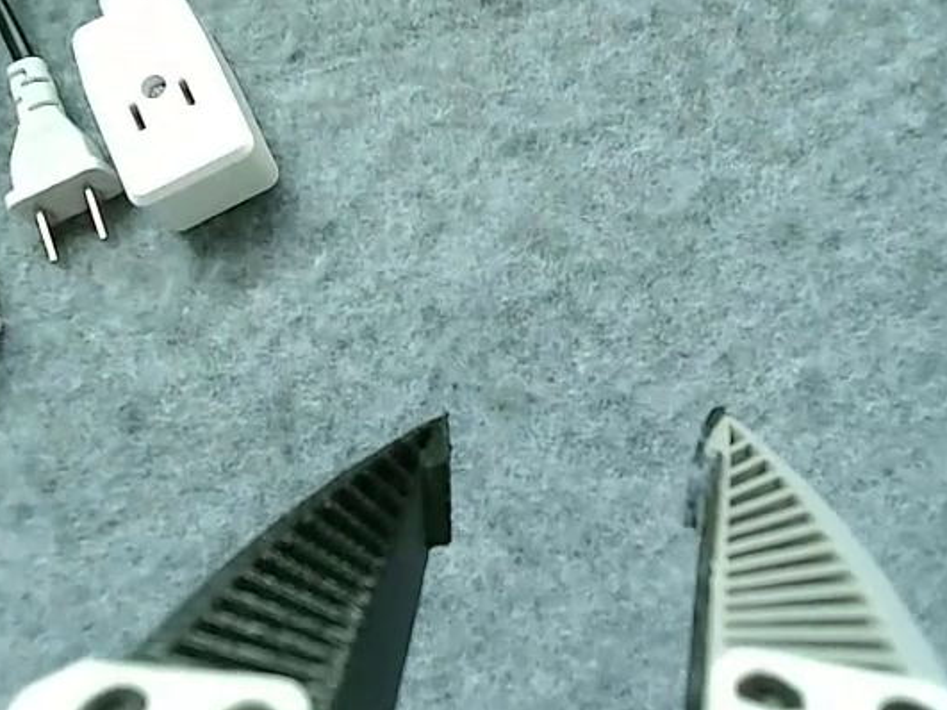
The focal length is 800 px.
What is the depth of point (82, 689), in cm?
7.4
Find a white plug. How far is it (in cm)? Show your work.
Pixel: (191, 154)
Edges: (101, 131), (229, 68)
Apparent span = √((229 - 101)² + (131 - 68)²) = 143 px
Real span ≈ 3.0 cm
Depth = focal length × real span / apparent span = 800 × 3.0 / 143 = 16.8 cm
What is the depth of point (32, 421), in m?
0.183
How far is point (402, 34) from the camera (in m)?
0.195
